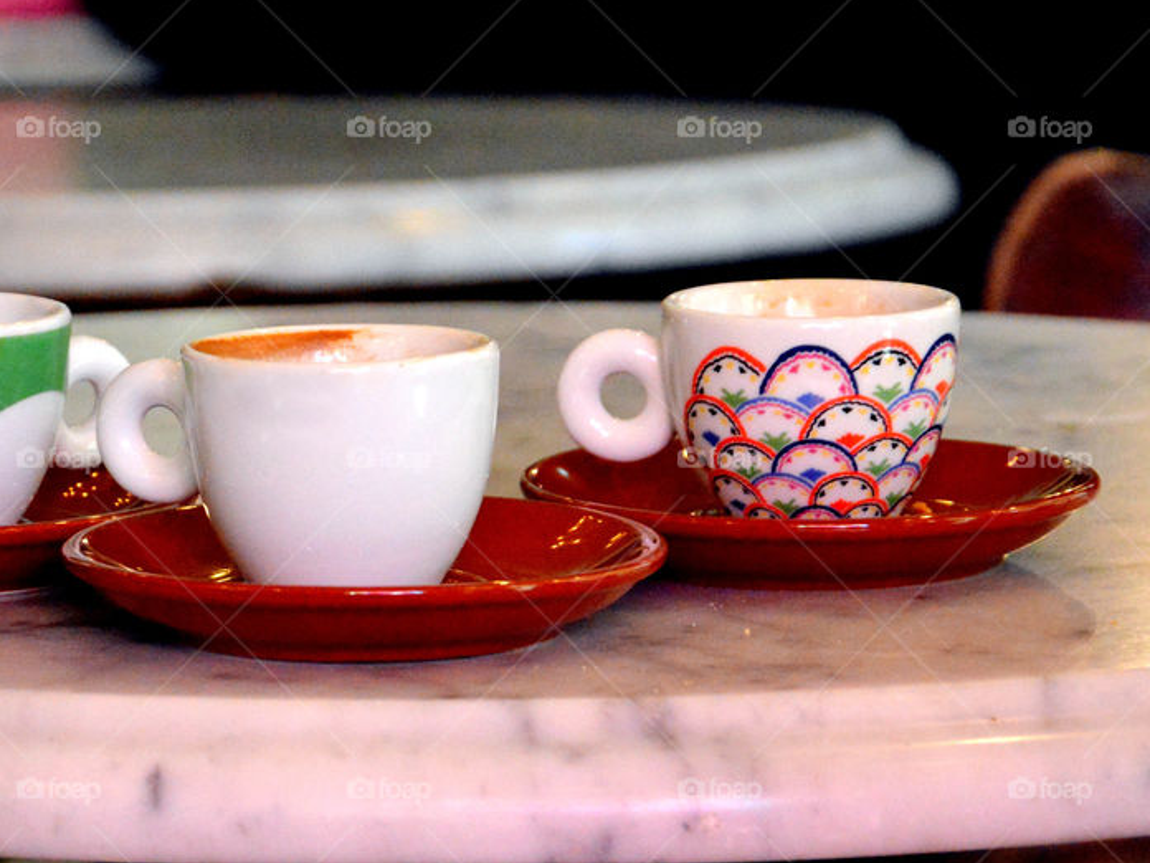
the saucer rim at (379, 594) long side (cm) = 11.3
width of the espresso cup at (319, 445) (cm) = 5.2
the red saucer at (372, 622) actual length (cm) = 11.4
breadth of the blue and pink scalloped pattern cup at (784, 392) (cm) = 5.1
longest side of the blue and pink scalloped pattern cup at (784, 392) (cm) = 8.5
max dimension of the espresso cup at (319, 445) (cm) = 7.9
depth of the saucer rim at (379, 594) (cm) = 53.6
